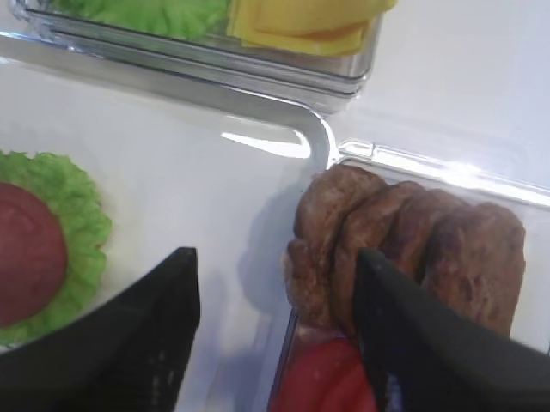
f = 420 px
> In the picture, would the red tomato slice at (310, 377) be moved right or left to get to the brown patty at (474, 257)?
right
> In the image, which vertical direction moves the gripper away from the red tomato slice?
up
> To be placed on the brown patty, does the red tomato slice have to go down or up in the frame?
up
